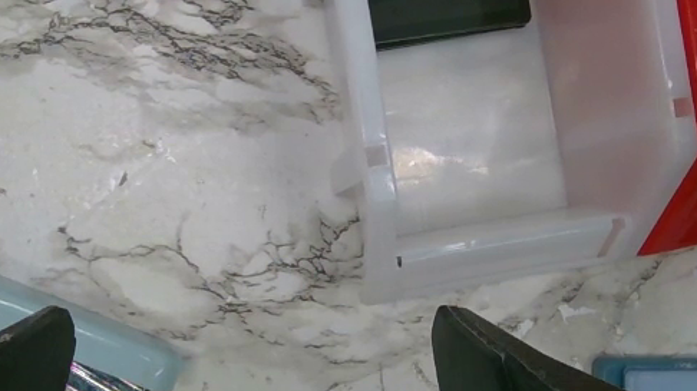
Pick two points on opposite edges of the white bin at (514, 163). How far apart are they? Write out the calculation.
Physical size ~ 12.2 cm
Opposite edges: (343, 97), (684, 45)
Size in the image = sqrt((684 - 343)**2 + (97 - 45)**2) = 345 px
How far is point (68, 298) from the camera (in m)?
0.28
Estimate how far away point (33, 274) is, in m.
0.28
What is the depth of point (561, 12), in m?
0.27
